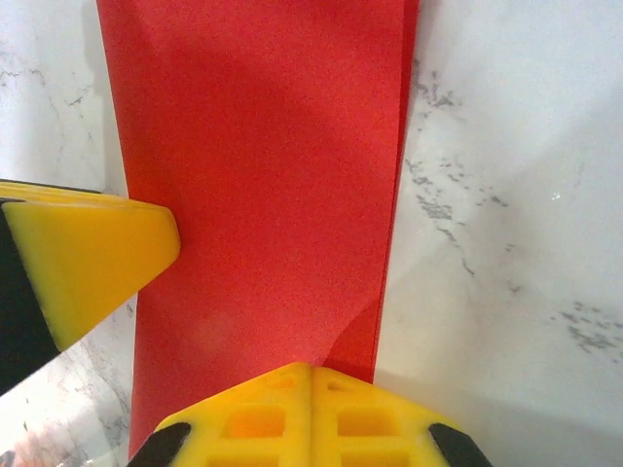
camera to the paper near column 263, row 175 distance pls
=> 3.1 inches.
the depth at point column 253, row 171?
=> 3.2 inches.
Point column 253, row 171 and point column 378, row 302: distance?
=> 1.5 inches.
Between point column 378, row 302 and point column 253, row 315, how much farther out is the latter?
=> 0.8 inches.
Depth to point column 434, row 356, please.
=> 2.5 inches.
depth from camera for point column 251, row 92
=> 3.1 inches.
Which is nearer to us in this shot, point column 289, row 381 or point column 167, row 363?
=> Point column 289, row 381.
